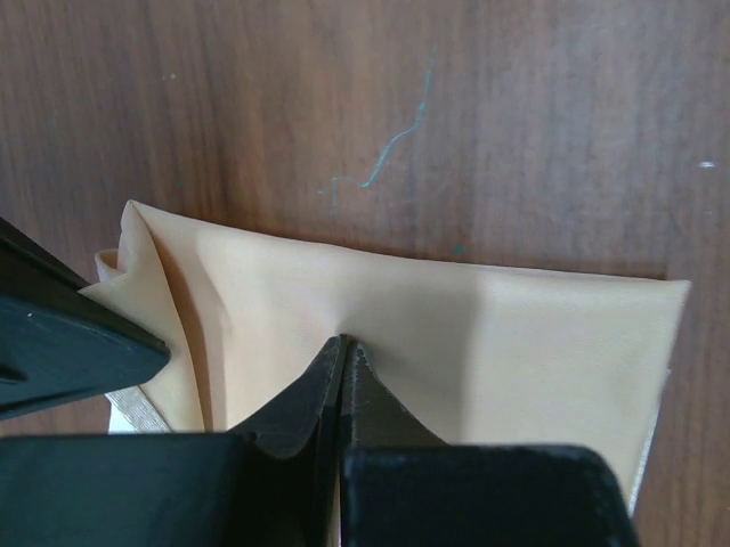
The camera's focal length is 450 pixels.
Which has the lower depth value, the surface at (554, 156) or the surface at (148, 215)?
In this photo, of the surface at (554, 156) and the surface at (148, 215), the one closer to the camera is the surface at (554, 156).

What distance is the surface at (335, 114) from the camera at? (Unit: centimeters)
The camera is separated from the surface at (335, 114) by 14.1 cm.

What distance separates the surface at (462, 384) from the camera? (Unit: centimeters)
Relative to the camera, the surface at (462, 384) sits at a depth of 14.6 cm.

